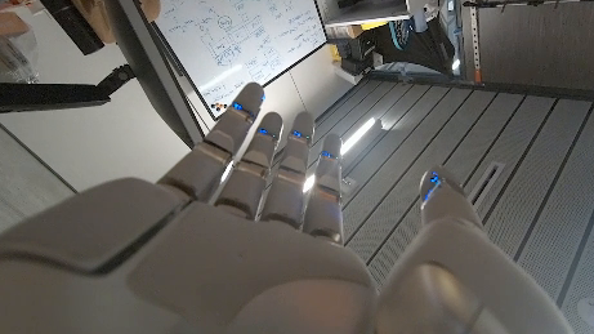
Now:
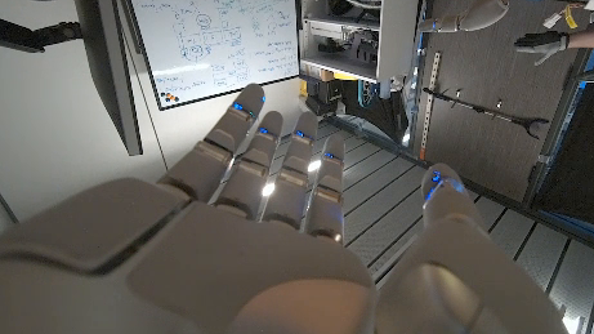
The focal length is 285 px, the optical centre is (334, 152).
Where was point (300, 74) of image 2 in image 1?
[328, 39]
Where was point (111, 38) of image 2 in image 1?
[160, 68]
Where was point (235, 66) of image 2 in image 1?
[266, 56]
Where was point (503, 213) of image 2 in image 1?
[591, 109]
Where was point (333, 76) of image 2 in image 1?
[361, 29]
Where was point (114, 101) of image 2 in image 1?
[180, 124]
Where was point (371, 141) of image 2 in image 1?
[419, 82]
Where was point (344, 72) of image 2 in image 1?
[372, 20]
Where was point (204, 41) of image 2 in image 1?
[231, 43]
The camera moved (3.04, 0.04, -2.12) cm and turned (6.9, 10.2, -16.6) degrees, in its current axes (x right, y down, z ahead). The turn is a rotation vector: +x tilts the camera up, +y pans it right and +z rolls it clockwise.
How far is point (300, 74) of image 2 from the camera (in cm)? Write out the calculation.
In image 1: (328, 39)
Lens distortion: small, but non-square pixels can throw off triangulation
Depth by eye ~ 266.1 cm
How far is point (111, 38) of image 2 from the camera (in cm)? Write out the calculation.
In image 1: (160, 68)
Lens distortion: small, but non-square pixels can throw off triangulation
Depth by eye ~ 50.1 cm
